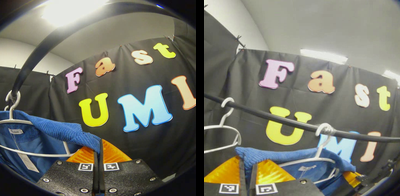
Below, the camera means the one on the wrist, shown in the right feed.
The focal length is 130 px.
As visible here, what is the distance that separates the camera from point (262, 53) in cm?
116.4

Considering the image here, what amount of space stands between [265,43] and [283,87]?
223.1cm

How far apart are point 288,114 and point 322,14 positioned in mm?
1978

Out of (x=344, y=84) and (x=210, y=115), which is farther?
(x=344, y=84)

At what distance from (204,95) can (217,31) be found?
3.292 feet

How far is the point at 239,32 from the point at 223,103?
1673 millimetres

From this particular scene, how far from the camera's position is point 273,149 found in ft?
2.838

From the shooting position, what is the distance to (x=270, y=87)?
1.032m

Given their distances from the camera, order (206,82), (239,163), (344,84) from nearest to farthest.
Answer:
1. (239,163)
2. (206,82)
3. (344,84)

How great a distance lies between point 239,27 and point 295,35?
1344mm

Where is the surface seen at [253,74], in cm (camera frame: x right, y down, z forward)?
(-43.6, -24.4, 104.9)

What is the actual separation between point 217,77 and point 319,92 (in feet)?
3.052

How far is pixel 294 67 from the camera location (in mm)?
1139

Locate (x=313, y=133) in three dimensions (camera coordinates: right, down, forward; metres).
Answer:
(0.109, 0.311, 0.947)

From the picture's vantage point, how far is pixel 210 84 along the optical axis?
81.6cm

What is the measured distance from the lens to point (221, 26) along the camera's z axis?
854mm

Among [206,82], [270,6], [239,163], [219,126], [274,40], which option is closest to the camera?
[239,163]

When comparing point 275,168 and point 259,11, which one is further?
point 259,11

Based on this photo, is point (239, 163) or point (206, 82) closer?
point (239, 163)

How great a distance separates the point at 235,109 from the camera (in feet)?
2.947

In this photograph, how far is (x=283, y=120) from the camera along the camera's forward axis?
296 mm

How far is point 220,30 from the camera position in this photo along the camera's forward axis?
0.854 meters

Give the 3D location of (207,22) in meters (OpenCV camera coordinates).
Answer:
(-0.767, -0.824, 0.673)
